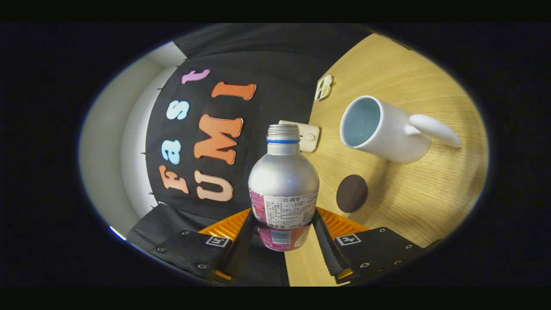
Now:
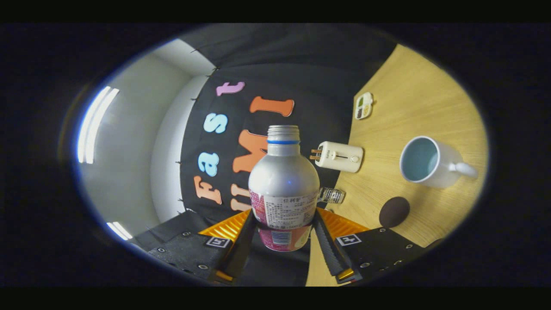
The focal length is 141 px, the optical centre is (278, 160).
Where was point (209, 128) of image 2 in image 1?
[171, 115]
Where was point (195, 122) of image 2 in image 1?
[159, 111]
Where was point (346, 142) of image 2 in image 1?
[305, 122]
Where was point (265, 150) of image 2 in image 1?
[224, 135]
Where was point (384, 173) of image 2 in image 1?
[339, 151]
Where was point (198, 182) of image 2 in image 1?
[164, 172]
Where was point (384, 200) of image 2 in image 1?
[339, 180]
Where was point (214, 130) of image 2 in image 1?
[176, 117]
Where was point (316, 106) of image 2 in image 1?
[276, 89]
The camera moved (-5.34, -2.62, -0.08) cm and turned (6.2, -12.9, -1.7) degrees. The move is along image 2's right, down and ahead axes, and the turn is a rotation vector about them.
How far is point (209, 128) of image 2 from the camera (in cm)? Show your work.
Same point in image 1: (171, 115)
Lens distortion: too large to triangulate
Depth by eye ≈ 96.7 cm
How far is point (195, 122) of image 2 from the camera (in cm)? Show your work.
Same point in image 1: (159, 111)
Lens distortion: too large to triangulate
Depth by eye ≈ 100.7 cm
